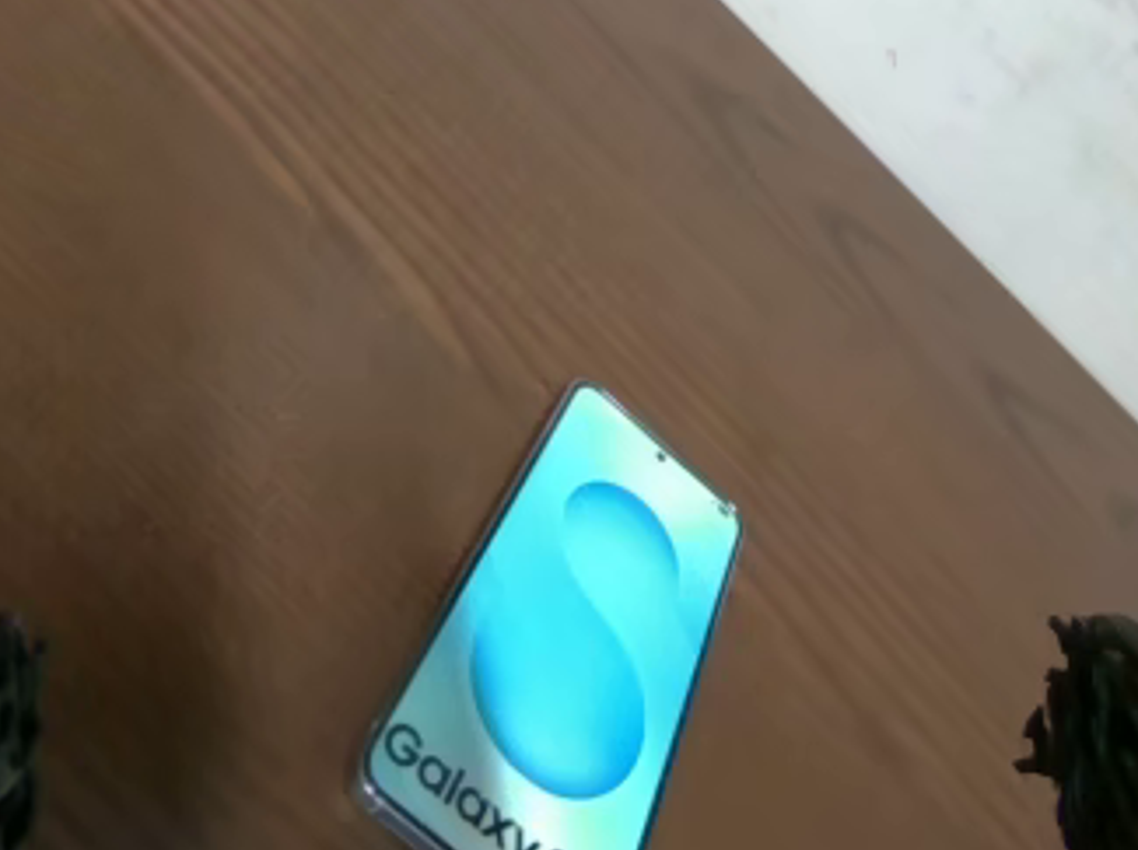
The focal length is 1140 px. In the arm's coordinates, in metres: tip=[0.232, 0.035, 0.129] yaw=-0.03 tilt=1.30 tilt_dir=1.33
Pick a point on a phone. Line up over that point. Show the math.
Phone: at (526, 729)
Going straight down, the gripper lands: below the picture
Error right in the picture ≈ 0.097 m
Error up in the picture ≈ 0.065 m
Picture right, in the arm's axes = (cos(yaw), sin(yaw)) = (cos(-0.03), sin(-0.03)) = (1.000, -0.030)
Picture up, in the arm's axes = (-sin(yaw), cos(yaw)) = (0.030, 1.000)
Move = error right · picture right + error up · picture up = 0.097 · (1.000, -0.030) + 0.065 · (0.030, 1.000) = (0.099, 0.062) m
New position = tip + move = (0.232, 0.035) + (0.099, 0.062) = (0.331, 0.097) m
Length of the move = √(0.099² + 0.062²) = 0.117 m
Lined up to begin with (within 0.02 m)? 0.117 ≥ 0.02, so no
